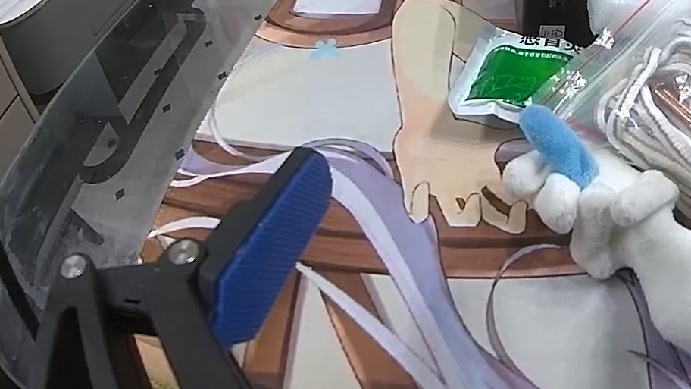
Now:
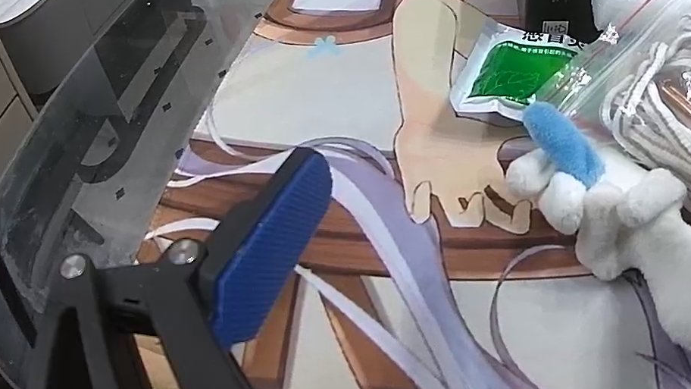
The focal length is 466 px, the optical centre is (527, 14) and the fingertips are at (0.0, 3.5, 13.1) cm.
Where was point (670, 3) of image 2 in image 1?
[664, 8]
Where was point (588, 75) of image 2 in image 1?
[583, 78]
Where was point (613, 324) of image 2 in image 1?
[606, 321]
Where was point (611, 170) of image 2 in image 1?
[604, 172]
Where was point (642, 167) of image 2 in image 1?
[635, 169]
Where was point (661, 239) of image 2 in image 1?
[653, 240]
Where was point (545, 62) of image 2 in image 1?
[541, 66]
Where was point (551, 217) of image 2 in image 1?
[546, 217]
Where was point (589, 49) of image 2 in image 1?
[585, 53]
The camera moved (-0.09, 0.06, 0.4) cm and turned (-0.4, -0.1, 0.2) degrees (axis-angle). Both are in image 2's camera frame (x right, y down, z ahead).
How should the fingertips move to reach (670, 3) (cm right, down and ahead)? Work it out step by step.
Same point in image 1: (664, 8)
Lens distortion: small
Without the rotation = (664, 8) rotated by (0.4, 0.1, -0.2) degrees = (665, 4)
Shift in x = 665 - 670 = -5 px, too small to triangulate
Estimated depth ≈ 17.7 cm
Right of the camera ≈ 5.6 cm
Down from the camera ≈ -0.4 cm
From the fingertips = (right, down, depth) - fingertips = (5.6, -0.4, 17.7) - (0.0, 3.5, 13.1) = (5.6, -3.9, 4.6) cm
Would closing now pinch that exact spot? no
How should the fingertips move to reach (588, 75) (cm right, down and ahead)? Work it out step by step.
Same point in image 1: (583, 78)
Lens distortion: small
Without the rotation = (583, 78) rotated by (0.4, 0.1, -0.2) degrees = (584, 75)
Shift in x = 584 - 588 = -4 px, too small to triangulate
Estimated depth ≈ 15.7 cm
Right of the camera = (x - centre x) · depth / focal length = (588 - 527) · 15.7 / 466 = 2.1 cm
Down from the camera = (y - centre y) · depth / focal length = (75 - 14) · 15.7 / 466 = 2.1 cm
From the fingertips = (right, down, depth) - fingertips = (2.1, 2.1, 15.7) - (0.0, 3.5, 13.1) = (2.1, -1.4, 2.6) cm
Would closing now pinch that exact spot? no
